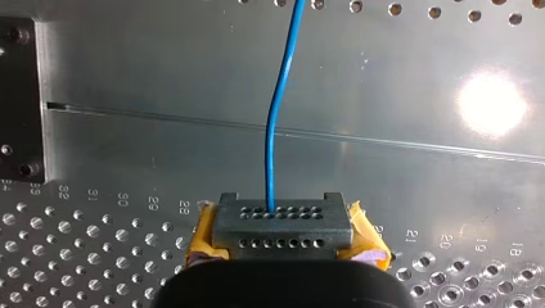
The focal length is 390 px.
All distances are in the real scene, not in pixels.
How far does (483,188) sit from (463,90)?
2.23 inches

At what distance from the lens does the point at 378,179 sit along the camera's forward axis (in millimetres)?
225

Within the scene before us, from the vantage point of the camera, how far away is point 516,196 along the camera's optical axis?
21.8 centimetres

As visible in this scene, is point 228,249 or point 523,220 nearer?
point 228,249

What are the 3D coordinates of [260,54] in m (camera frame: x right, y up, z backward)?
(-0.008, 0.061, -0.215)

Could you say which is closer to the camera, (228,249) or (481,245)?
(228,249)

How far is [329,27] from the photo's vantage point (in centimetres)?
20.7

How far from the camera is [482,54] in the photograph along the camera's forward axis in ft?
0.663

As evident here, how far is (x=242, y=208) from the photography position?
125 mm

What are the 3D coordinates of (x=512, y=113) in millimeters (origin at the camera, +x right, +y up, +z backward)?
(127, 27, -207)

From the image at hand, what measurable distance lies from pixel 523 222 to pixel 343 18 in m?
0.153

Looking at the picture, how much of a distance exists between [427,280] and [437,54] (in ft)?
0.436

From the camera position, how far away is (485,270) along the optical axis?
0.231 meters

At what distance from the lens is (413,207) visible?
227mm

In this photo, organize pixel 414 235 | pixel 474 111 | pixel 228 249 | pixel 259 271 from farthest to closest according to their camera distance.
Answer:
pixel 414 235 → pixel 474 111 → pixel 228 249 → pixel 259 271

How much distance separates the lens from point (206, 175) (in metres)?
0.237

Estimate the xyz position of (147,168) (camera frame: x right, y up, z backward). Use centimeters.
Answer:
(-7.9, -0.2, -24.0)

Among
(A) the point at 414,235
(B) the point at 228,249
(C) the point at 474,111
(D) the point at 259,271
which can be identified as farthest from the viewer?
(A) the point at 414,235

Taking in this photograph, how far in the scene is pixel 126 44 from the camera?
0.729 feet

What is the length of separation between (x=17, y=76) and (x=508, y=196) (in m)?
0.292

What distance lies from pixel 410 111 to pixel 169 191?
0.151 meters

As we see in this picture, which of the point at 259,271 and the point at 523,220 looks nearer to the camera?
the point at 259,271

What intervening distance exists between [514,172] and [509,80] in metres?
0.051
